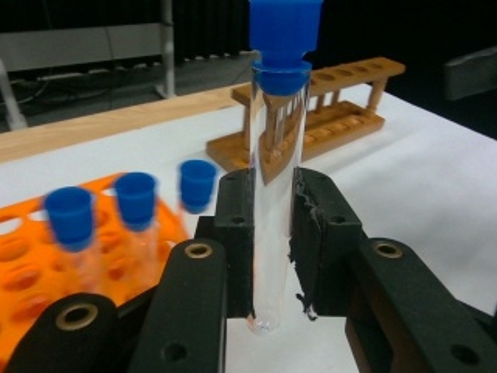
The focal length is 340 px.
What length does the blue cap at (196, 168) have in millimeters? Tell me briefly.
Taking its longest dimension, the blue cap at (196, 168) measures about 22 mm.
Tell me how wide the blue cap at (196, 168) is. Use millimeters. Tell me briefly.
The span of the blue cap at (196, 168) from edge to edge is 13 mm.
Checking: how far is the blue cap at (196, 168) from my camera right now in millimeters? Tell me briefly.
The z-distance from the camera to the blue cap at (196, 168) is 140 mm.
